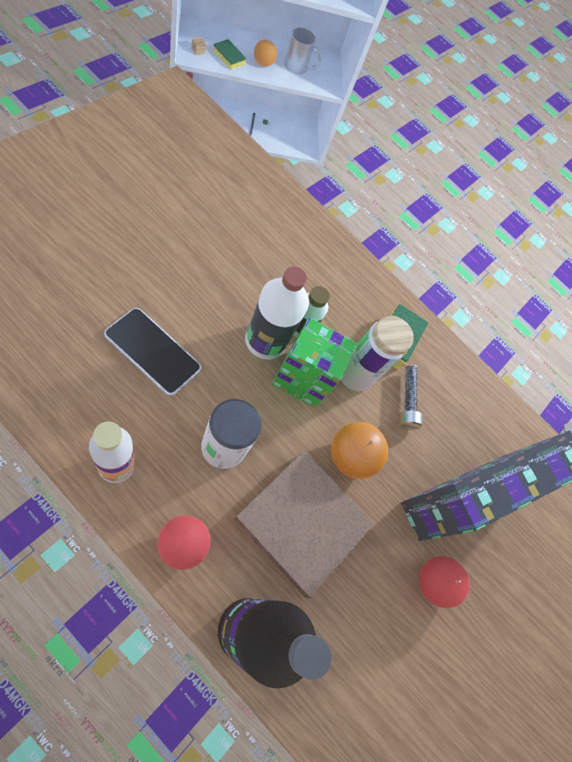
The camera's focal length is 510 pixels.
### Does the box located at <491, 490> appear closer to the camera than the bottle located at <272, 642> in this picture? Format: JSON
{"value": false}

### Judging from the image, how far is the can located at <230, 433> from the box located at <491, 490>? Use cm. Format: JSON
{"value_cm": 34.1}

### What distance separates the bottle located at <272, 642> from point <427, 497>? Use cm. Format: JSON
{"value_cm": 33.6}

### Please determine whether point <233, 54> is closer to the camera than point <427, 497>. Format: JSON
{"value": false}

